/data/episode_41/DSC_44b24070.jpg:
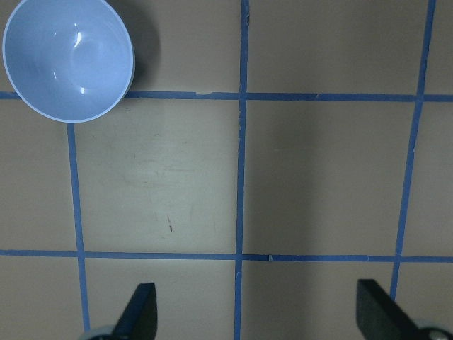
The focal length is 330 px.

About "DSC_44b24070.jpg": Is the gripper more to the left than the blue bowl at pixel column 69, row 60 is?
no

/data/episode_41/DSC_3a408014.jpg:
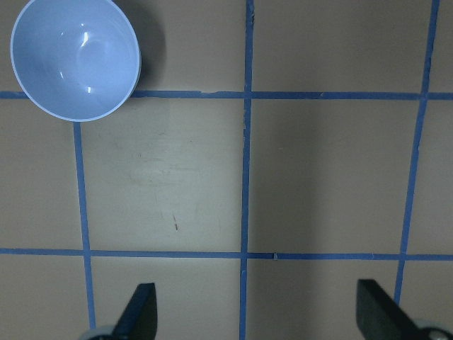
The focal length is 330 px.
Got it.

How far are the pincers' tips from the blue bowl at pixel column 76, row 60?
Close to 39.7cm.

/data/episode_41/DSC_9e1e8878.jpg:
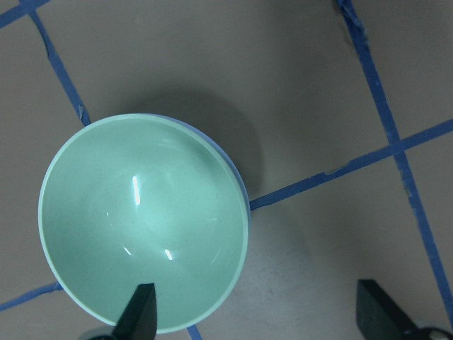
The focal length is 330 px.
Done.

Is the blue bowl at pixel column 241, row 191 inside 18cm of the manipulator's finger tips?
yes

